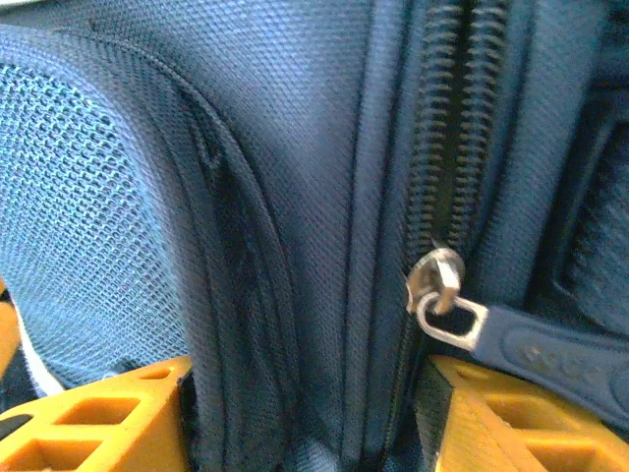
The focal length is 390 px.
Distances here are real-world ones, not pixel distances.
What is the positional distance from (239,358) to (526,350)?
0.168 feet

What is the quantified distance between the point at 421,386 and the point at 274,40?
77 millimetres

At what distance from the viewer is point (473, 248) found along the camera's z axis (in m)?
0.07

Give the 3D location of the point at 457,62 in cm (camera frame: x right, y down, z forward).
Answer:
(2.1, -2.6, 5.7)

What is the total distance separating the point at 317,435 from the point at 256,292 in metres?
0.04

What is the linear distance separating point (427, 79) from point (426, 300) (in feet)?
0.12

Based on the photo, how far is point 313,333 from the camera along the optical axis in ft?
0.26

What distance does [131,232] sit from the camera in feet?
0.25

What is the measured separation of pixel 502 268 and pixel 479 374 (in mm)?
26

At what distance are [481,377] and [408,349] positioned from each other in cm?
1.6

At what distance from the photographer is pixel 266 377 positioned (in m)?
0.08

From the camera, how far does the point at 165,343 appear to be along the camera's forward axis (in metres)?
0.09

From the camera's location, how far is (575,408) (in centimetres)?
6.6

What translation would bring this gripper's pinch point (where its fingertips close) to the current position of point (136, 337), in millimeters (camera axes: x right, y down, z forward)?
(-45, -10, 1)

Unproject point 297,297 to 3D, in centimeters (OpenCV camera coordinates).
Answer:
(-0.4, 1.3, 7.8)

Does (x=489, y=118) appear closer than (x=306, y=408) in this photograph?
Yes

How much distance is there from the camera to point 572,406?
66 mm

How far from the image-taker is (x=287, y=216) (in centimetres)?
7.2

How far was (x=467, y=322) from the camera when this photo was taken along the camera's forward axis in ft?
0.23

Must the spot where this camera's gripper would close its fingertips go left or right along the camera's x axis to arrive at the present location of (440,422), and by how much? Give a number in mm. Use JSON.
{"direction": "right", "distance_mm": 24}

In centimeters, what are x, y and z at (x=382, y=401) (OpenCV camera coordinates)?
(1.4, 3.6, 8.2)

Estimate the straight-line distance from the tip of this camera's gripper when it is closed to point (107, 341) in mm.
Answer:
57

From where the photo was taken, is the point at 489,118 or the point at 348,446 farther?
the point at 348,446
